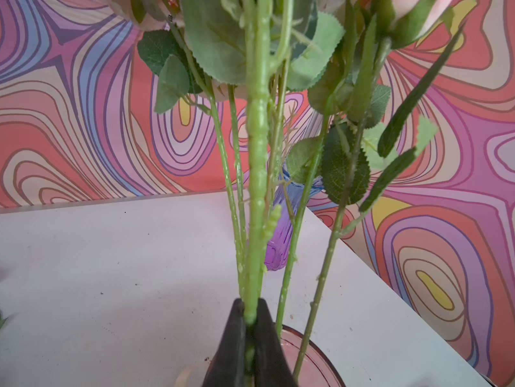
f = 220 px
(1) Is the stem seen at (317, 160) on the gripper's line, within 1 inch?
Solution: Nope
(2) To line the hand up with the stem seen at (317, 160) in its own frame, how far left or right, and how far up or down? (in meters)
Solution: Right 0.050 meters / up 0.038 meters.
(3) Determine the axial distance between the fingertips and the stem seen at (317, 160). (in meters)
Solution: Approximately 0.080 meters.
